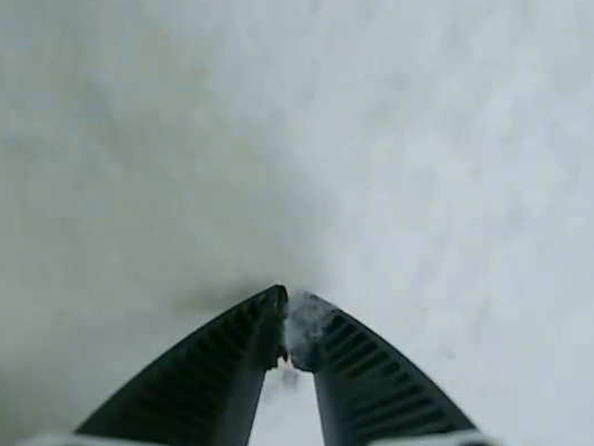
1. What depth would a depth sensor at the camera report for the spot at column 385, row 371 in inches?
3.9 inches.
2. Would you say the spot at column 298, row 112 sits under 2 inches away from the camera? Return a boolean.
False
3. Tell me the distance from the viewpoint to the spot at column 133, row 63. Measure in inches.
5.2 inches.
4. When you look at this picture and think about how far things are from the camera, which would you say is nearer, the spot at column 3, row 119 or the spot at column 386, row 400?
The spot at column 386, row 400.
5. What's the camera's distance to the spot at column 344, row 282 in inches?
6.1 inches.
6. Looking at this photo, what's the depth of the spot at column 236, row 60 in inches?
5.3 inches.
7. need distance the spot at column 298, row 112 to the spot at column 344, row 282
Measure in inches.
2.1 inches.
